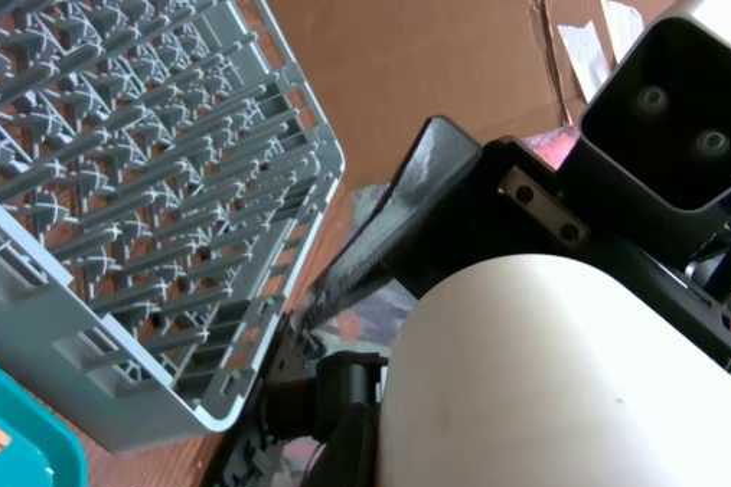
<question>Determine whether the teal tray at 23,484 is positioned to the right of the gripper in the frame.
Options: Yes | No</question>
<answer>No</answer>
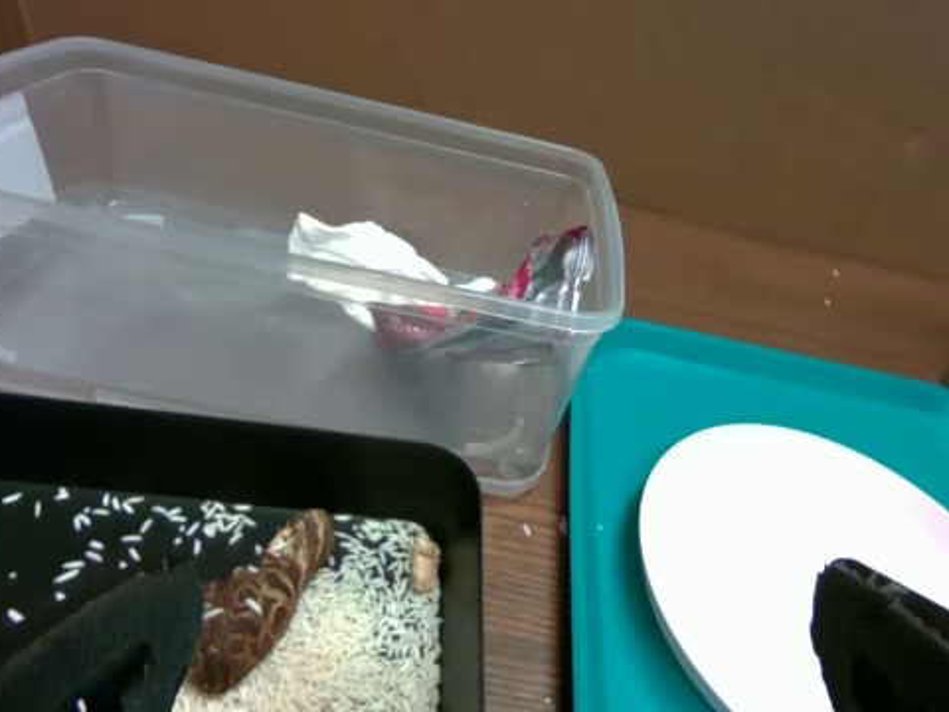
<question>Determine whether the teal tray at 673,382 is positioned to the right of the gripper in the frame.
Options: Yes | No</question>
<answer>Yes</answer>
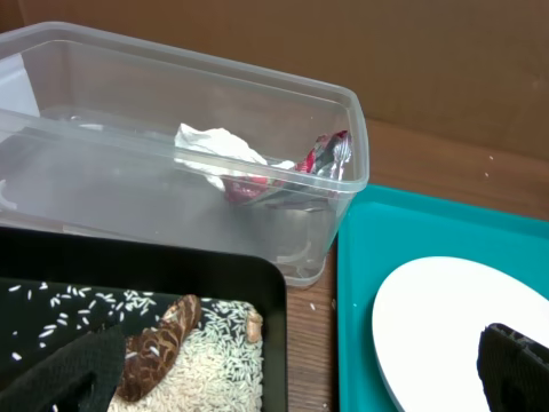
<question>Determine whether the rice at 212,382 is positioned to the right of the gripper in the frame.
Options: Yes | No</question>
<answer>No</answer>
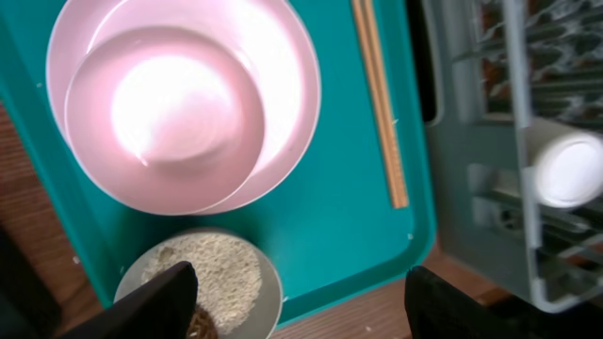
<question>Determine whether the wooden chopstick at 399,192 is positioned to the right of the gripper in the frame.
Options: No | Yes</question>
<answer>Yes</answer>
